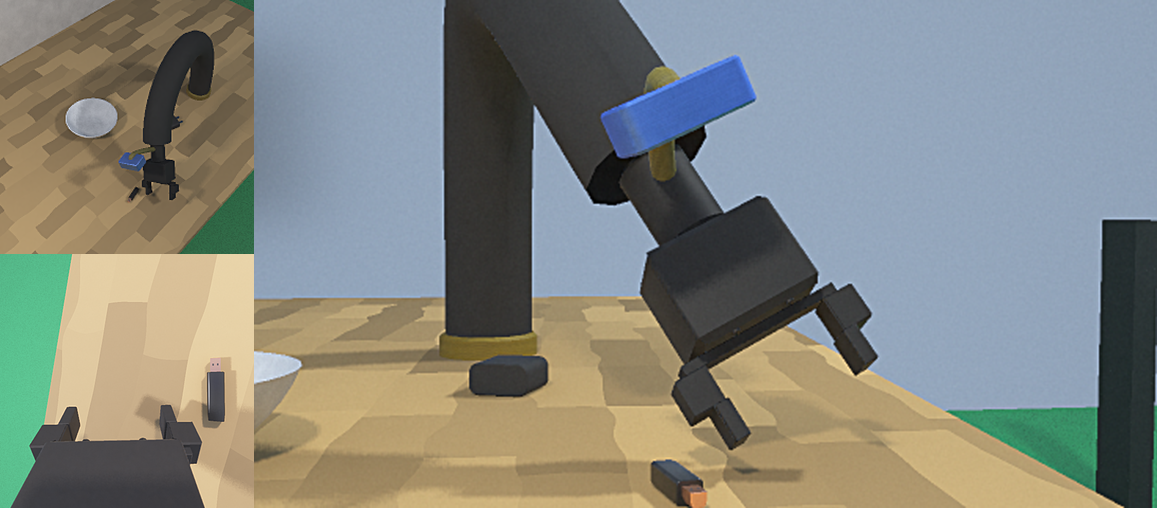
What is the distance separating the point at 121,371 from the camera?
0.197 meters

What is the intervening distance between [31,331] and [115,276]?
175.0 cm

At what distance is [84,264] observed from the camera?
223 mm

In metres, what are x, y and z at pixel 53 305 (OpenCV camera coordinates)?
(-0.650, -0.668, 1.544)

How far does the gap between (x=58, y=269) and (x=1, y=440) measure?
179.1 centimetres

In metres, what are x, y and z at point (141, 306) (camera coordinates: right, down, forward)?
(0.015, -0.081, 0.187)

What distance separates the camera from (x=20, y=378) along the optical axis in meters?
1.736

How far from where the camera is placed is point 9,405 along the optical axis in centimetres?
180.9

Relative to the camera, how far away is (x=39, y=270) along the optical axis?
1.628 m

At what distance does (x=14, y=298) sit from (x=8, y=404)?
1.089 meters

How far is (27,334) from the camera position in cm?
169.6

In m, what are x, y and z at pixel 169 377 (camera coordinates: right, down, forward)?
(0.043, -0.004, 0.172)

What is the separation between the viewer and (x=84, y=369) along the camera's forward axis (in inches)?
8.68

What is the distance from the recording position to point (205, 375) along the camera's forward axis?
0.157m

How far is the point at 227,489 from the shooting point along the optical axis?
148 mm
